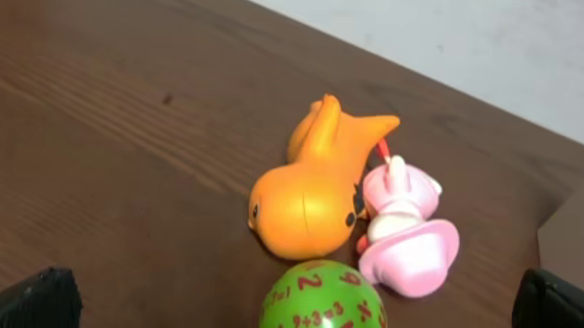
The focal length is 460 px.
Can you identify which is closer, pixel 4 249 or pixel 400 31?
pixel 4 249

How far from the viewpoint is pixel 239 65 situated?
0.486 m

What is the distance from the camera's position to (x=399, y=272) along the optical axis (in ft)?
0.952

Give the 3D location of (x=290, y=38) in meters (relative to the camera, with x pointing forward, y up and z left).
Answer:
(0.570, 0.158, 0.002)

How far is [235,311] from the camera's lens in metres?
0.275

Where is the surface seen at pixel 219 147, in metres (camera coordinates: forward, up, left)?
(0.379, 0.014, 0.059)

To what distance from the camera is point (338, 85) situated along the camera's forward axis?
1.697 ft

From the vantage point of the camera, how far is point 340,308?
0.221 metres

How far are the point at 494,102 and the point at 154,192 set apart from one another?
1.529 feet

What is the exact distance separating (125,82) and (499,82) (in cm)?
45.2

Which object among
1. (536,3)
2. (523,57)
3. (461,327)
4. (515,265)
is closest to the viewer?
(461,327)

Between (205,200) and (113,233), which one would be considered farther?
(205,200)

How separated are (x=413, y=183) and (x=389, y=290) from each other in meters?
0.076

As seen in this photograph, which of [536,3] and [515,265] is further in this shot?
[536,3]

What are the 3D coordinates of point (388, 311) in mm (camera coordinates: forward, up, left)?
(308, -96, -63)

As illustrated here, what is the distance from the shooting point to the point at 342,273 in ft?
0.776

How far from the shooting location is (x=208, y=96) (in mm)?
427

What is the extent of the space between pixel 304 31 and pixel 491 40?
233mm

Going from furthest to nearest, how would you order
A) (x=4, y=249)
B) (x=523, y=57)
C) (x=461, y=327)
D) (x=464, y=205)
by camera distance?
(x=523, y=57) > (x=464, y=205) > (x=461, y=327) > (x=4, y=249)

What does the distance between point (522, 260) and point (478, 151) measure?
14.6 cm

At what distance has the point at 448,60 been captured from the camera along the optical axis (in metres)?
0.584

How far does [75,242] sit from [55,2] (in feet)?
1.038

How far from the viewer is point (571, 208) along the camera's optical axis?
381 mm
